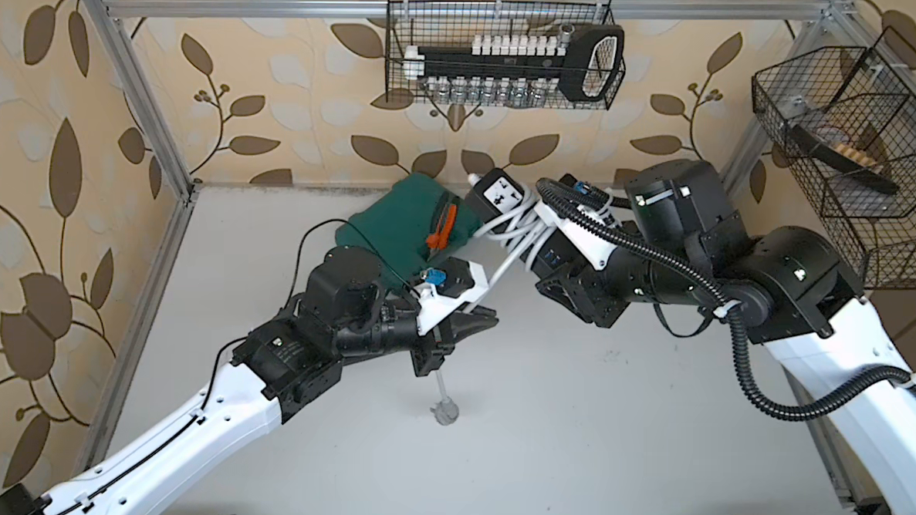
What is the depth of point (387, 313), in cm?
59.2
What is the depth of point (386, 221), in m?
1.105
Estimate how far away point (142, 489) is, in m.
0.432
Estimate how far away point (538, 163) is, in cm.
121.9
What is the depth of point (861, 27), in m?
0.874
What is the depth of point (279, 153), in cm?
120.1
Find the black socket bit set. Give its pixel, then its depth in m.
(582, 63), 0.855 m
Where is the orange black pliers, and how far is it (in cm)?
(437, 243), 106.9 cm
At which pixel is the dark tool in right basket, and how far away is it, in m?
(852, 158), 0.760 m
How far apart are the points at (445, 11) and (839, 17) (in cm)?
62.0
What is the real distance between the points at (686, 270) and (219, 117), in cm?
97.2
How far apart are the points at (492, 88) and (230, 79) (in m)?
0.510
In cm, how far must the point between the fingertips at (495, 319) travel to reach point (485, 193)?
14.8
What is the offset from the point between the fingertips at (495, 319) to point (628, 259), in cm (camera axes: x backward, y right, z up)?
13.2, 10.5, 7.3
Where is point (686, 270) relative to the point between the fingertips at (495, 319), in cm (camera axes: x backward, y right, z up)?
23.9, 10.8, 6.8
